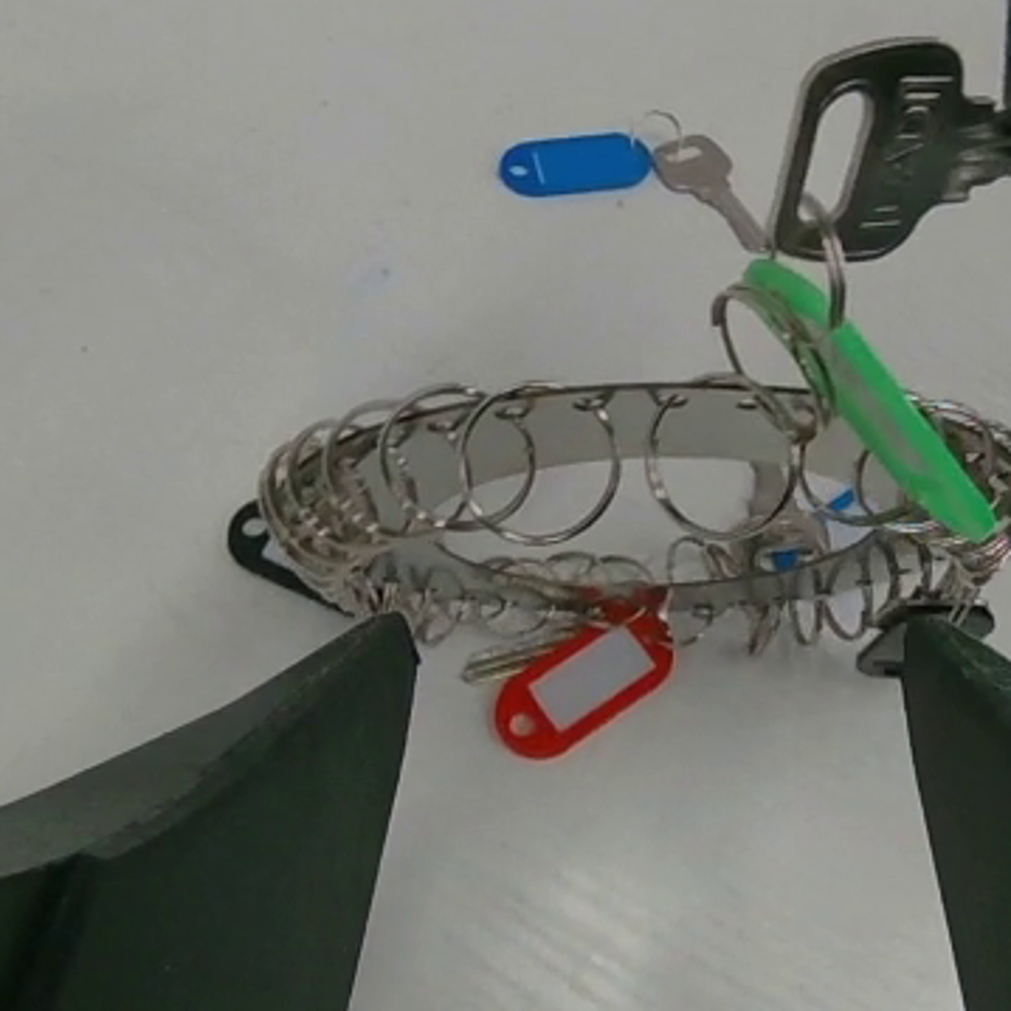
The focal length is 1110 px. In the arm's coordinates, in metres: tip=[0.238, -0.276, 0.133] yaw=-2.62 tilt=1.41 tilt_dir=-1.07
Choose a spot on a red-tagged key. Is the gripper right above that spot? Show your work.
Red-tagged key: pixel (598, 674)
Where the gripper would land: (596, 851)
Offset right in the picture ≈ -0.001 m
Offset up in the picture ≈ 0.042 m
Picture right, in the arm's axes = (cos(yaw), sin(yaw)) = (cos(-2.62), sin(-2.62)) = (-0.867, -0.498)
Picture up, in the arm's axes = (-sin(yaw), cos(yaw)) = (0.498, -0.867)
Move = offset right · picture right + offset up · picture up = -0.001 · (-0.867, -0.498) + 0.042 · (0.498, -0.867) = (0.022, -0.036) m
New position = tip + move = (0.238, -0.276) + (0.022, -0.036) = (0.260, -0.312) m
Length of the move = √(0.022² + (-0.036)²) = 0.042 m
Lined up (within 0.02 m)? 0.042 ≥ 0.02, so no
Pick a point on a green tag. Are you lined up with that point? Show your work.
Green tag: pixel (874, 406)
Where the gripper would land: (596, 851)
Offset right in the picture ≈ 0.025 m
Offset up in the picture ≈ 0.021 m
Picture right, in the arm's axes = (cos(yaw), sin(yaw)) = (cos(-2.62), sin(-2.62)) = (-0.867, -0.498)
Picture up, in the arm's axes = (-sin(yaw), cos(yaw)) = (0.498, -0.867)
Move = offset right · picture right + offset up · picture up = 0.025 · (-0.867, -0.498) + 0.021 · (0.498, -0.867) = (-0.011, -0.031) m
New position = tip + move = (0.238, -0.276) + (-0.011, -0.031) = (0.227, -0.307) m
Length of the move = √((-0.011)² + (-0.031)²) = 0.033 m
Lined up (within 0.02 m)? 0.033 ≥ 0.02, so no
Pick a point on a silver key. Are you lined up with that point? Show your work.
Silver key: pixel (694, 167)
Where the gripper would land: (596, 851)
Offset right in the picture ≈ 0.025 m
Offset up in the picture ≈ 0.216 m
Picture right, in the arm's axes = (cos(yaw), sin(yaw)) = (cos(-2.62), sin(-2.62)) = (-0.867, -0.498)
Picture up, in the arm's axes = (-sin(yaw), cos(yaw)) = (0.498, -0.867)
Move = offset right · picture right + offset up · picture up = 0.025 · (-0.867, -0.498) + 0.216 · (0.498, -0.867) = (0.086, -0.200) m
New position = tip + move = (0.238, -0.276) + (0.086, -0.200) = (0.324, -0.476) m
Length of the move = √(0.086² + (-0.200)²) = 0.218 m
Lined up (within 0.02 m)? 0.218 ≥ 0.02, so no
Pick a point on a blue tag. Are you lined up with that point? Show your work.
Blue tag: pixel (598, 161)
Where the gripper would land: (596, 851)
Offset right in the picture ≈ -0.006 m
Offset up in the picture ≈ 0.214 m
Picture right, in the arm's axes = (cos(yaw), sin(yaw)) = (cos(-2.62), sin(-2.62)) = (-0.867, -0.498)
Picture up, in the arm's axes = (-sin(yaw), cos(yaw)) = (0.498, -0.867)
Move = offset right · picture right + offset up · picture up = -0.006 · (-0.867, -0.498) + 0.214 · (0.498, -0.867) = (0.112, -0.183) m
New position = tip + move = (0.238, -0.276) + (0.112, -0.183) = (0.350, -0.459) m
Length of the move = √(0.112² + (-0.183)²) = 0.215 m
Lined up (within 0.02 m)? 0.215 ≥ 0.02, so no
